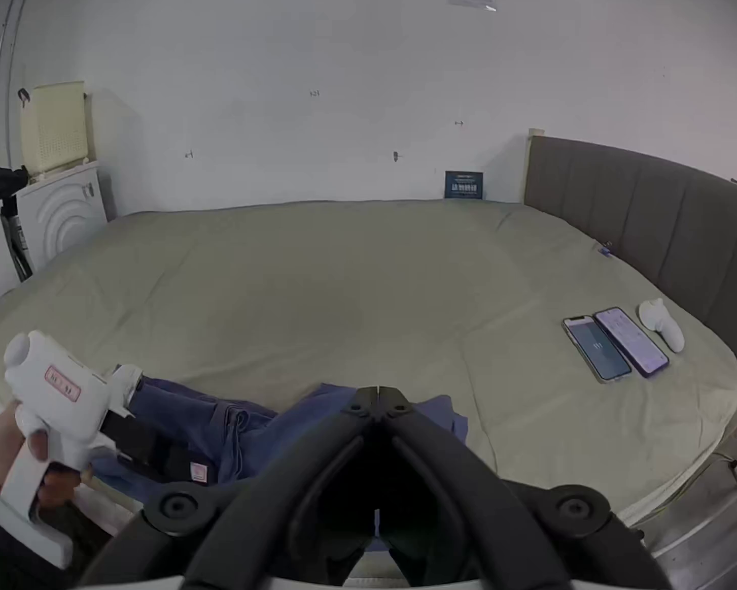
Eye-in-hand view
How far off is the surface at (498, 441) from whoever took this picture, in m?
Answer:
0.273 m
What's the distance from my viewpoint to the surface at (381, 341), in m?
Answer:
0.418 m
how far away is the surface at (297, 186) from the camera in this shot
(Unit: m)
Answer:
1.159 m
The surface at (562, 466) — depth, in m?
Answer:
0.231 m
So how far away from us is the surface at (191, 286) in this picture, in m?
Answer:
0.546 m
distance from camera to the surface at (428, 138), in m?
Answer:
1.048 m
